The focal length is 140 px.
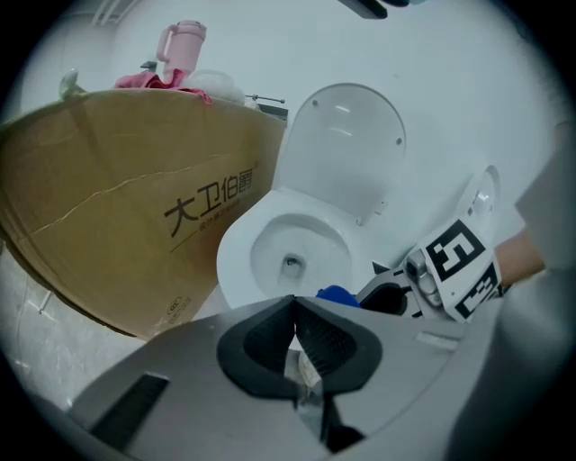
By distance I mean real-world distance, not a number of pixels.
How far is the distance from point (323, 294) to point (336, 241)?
26.9 centimetres

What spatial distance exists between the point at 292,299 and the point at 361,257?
0.31 metres

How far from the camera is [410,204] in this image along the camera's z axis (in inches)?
22.93

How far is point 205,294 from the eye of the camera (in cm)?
46.1

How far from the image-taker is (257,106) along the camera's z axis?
421 mm

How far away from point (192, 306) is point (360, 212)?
2.292 feet

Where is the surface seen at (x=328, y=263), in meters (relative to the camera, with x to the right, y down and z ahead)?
(0.138, 0.119, 0.459)

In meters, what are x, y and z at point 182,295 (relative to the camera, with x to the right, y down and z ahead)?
(-0.323, 0.201, 0.325)

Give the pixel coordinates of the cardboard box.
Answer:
(127, 217)

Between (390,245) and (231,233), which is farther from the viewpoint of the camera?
(390,245)

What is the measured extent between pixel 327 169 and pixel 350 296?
0.38 metres

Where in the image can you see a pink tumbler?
(181, 46)

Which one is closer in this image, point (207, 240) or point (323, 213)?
point (207, 240)

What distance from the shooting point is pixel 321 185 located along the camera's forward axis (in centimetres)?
44.2

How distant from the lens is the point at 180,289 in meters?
0.31

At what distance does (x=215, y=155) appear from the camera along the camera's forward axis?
277 millimetres

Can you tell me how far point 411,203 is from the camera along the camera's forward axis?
57.9 cm

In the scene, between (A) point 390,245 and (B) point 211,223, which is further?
(A) point 390,245

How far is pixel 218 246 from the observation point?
44.6 cm
